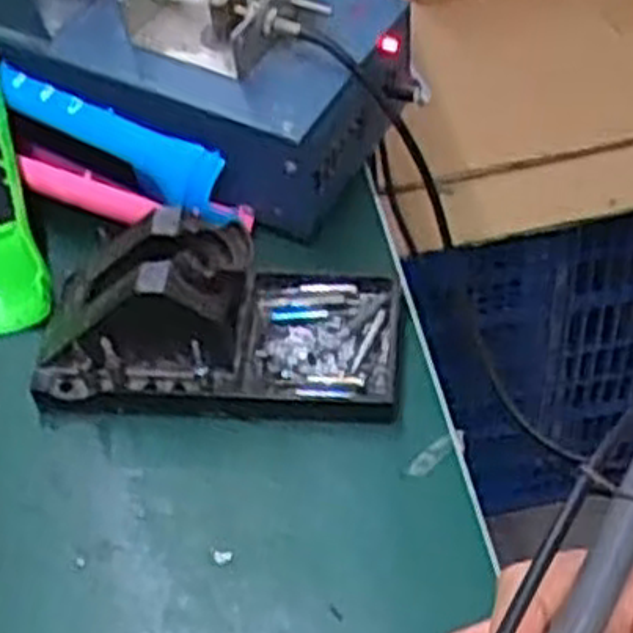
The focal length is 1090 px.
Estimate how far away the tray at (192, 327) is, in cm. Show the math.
Edges: (55, 307), (400, 323)
Physical size: about 15.0 cm
Apparent size = sqrt((400 - 55)^2 + (323 - 307)^2) = 345 px
Distance = focal length * physical size / apparent size = 1090 * 15.0 / 345 = 47.4 cm
